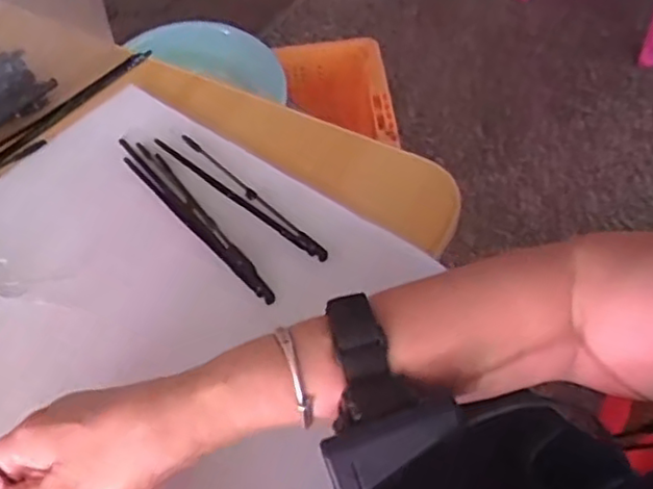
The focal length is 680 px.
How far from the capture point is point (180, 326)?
478mm

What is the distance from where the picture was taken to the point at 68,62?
0.643 metres

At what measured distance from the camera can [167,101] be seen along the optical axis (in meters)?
0.601

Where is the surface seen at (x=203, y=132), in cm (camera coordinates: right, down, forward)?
(-10.2, -9.4, 57.3)

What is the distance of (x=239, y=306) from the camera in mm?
475

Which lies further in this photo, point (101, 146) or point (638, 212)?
point (638, 212)

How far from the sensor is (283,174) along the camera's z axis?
1.764ft

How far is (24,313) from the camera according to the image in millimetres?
485

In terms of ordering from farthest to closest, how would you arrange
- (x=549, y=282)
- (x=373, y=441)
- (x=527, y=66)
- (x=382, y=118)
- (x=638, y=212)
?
(x=527, y=66), (x=638, y=212), (x=382, y=118), (x=549, y=282), (x=373, y=441)

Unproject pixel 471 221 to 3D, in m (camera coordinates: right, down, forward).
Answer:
(0.308, -0.050, 1.432)

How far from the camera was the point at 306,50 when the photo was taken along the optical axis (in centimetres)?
130.6

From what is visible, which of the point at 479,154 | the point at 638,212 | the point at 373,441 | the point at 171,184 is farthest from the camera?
the point at 479,154

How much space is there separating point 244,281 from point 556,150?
1203 millimetres

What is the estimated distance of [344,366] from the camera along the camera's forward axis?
0.342m

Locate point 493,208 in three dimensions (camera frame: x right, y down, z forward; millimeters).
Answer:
(360, -78, 1453)

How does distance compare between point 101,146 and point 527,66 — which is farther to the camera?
point 527,66

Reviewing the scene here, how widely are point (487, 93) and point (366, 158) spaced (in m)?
1.182

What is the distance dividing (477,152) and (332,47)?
0.457 m

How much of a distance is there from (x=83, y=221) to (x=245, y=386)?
263 millimetres

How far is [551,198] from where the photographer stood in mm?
1450

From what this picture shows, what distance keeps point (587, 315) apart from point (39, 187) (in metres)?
0.427

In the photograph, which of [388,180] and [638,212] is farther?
[638,212]

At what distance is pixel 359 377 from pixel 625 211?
4.055 feet
